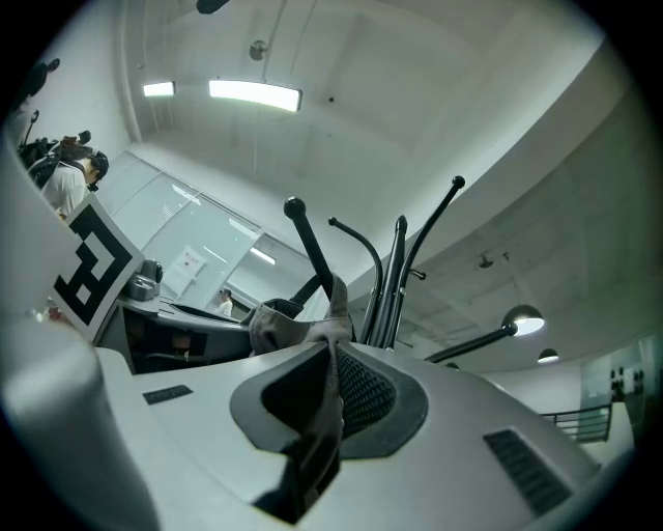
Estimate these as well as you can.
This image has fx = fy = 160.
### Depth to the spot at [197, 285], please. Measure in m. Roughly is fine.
1.23

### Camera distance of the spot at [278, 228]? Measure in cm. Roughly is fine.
181

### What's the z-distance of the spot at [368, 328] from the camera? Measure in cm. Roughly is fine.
20

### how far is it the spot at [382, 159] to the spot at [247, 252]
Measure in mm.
1953

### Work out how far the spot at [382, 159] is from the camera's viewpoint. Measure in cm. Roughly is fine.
169

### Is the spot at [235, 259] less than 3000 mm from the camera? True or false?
true

